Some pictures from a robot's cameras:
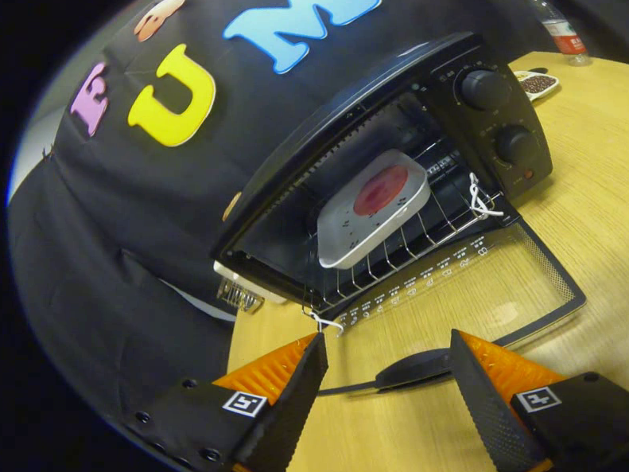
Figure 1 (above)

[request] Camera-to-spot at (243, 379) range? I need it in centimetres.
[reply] About 9.6 centimeters
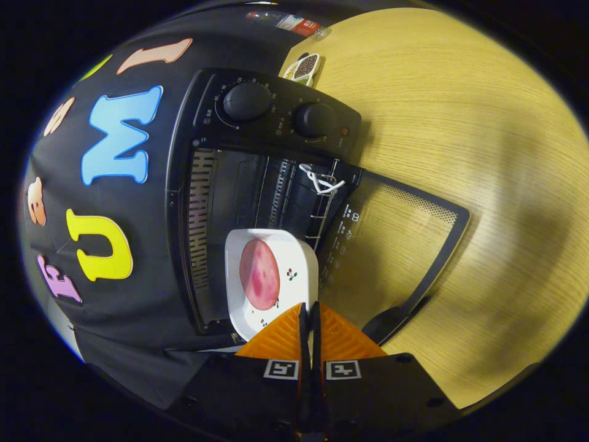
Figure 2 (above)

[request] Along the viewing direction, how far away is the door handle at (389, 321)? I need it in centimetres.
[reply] About 12.4 centimeters
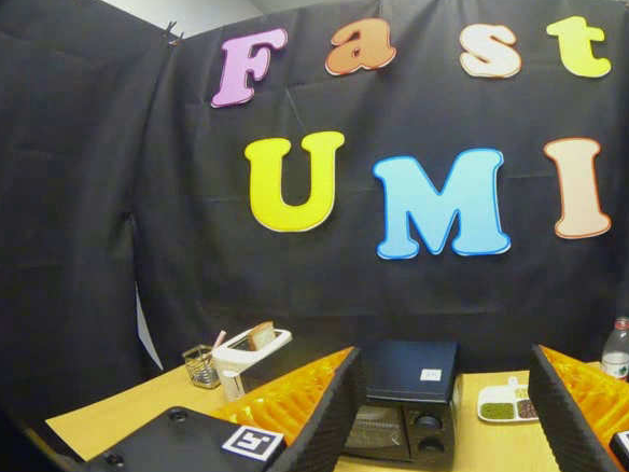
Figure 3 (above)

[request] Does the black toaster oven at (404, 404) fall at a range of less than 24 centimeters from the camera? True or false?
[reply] False
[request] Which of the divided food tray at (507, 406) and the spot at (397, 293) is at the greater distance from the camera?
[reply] The spot at (397, 293)
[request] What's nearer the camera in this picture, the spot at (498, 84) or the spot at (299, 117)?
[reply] The spot at (498, 84)
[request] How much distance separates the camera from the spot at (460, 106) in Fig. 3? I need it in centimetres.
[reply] About 81.3 centimeters
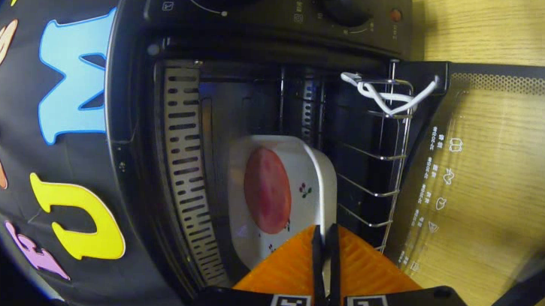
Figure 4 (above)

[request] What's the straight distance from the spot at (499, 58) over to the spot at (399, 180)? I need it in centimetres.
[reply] About 10.8 centimeters
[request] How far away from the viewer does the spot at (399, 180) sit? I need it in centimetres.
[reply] About 13.4 centimeters
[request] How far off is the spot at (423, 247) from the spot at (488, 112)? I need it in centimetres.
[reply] About 12.3 centimeters
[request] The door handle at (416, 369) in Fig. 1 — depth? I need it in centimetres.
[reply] About 15.4 centimeters
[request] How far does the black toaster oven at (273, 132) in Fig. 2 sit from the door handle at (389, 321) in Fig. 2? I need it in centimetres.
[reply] About 19.6 centimeters
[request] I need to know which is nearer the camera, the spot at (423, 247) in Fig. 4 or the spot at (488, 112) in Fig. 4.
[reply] The spot at (488, 112) in Fig. 4
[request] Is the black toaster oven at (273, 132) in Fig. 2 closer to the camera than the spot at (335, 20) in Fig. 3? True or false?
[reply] True
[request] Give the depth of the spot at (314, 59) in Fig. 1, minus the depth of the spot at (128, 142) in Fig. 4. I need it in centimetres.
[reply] 37.5 centimeters
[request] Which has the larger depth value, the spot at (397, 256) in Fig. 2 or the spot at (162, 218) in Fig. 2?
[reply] The spot at (162, 218) in Fig. 2
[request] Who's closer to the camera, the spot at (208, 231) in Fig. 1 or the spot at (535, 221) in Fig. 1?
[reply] The spot at (535, 221) in Fig. 1
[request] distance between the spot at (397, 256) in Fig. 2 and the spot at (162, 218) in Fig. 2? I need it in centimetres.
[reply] About 62.6 centimeters
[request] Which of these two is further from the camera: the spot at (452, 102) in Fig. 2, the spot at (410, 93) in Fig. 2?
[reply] The spot at (410, 93) in Fig. 2
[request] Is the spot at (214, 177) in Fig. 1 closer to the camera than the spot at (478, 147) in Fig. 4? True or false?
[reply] False
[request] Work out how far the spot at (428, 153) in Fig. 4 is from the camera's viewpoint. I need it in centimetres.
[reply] About 14.2 centimeters
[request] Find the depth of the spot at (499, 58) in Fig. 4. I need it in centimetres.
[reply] About 8.5 centimeters
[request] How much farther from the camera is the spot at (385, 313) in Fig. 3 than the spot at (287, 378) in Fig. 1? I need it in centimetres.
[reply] 81.0 centimeters
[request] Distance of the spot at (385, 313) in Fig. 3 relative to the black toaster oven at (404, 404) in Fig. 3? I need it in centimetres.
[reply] About 51.4 centimeters
